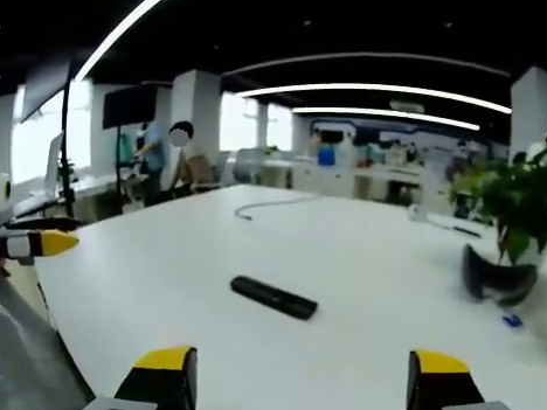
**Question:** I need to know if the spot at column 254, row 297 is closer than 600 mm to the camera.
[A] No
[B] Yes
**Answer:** B

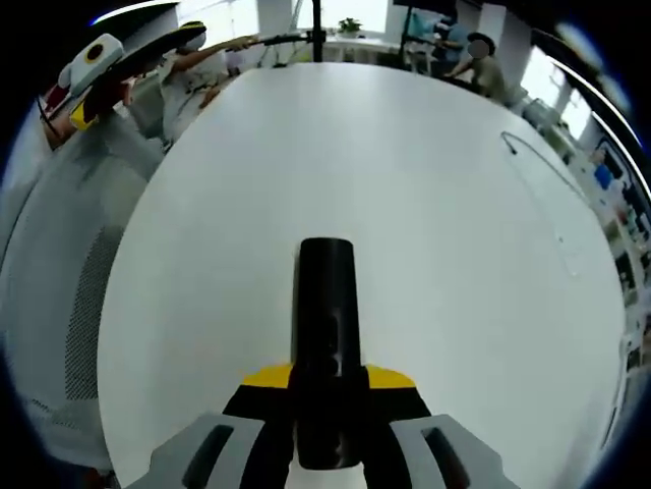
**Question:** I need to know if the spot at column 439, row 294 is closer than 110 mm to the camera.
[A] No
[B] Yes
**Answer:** A

